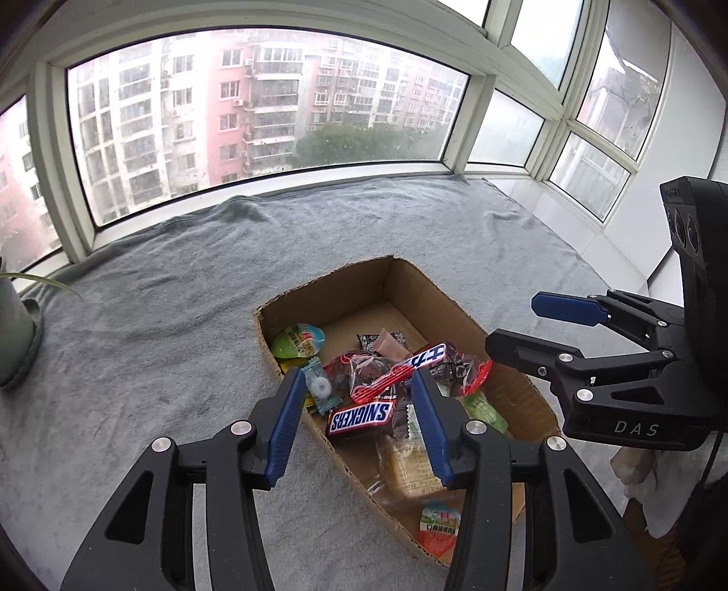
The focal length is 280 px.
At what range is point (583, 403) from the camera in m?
0.073

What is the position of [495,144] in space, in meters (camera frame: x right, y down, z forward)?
(0.493, -0.570, 0.802)

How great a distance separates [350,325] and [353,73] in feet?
1.512

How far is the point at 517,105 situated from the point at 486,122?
20.7cm

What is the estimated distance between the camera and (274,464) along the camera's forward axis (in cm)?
6.3

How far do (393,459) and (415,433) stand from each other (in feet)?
0.089

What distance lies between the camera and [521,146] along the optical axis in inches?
35.57

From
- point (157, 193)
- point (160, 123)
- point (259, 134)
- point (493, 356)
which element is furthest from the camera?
point (259, 134)

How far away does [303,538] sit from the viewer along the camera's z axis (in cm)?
15.7

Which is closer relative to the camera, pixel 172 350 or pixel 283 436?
pixel 283 436

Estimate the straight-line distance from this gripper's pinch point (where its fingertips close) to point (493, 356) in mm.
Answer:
72

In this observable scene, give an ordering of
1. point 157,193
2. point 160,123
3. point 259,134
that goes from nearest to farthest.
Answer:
point 160,123 → point 157,193 → point 259,134

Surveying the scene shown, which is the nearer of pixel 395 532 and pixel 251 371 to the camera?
pixel 395 532

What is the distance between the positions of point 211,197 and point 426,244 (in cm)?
37.1

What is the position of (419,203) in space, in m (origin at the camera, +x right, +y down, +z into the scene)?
(0.125, -0.203, 0.540)

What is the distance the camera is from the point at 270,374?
9.84 inches

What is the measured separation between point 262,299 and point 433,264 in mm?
249

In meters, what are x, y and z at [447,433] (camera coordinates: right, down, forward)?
(0.027, 0.039, 0.074)

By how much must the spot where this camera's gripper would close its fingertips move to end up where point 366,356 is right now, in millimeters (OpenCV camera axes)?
(7, 7, 86)

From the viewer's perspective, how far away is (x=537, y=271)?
46.8cm

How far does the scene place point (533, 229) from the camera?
0.605 m

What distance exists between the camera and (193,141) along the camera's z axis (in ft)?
1.087

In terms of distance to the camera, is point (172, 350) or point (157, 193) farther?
point (157, 193)

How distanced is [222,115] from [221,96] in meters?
0.034

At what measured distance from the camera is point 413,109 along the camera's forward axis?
53.1 cm

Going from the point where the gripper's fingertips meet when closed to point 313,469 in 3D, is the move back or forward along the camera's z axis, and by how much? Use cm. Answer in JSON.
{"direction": "forward", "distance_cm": 6.9}

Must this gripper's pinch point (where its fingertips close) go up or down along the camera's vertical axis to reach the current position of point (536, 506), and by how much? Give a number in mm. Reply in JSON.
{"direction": "down", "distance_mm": 20}
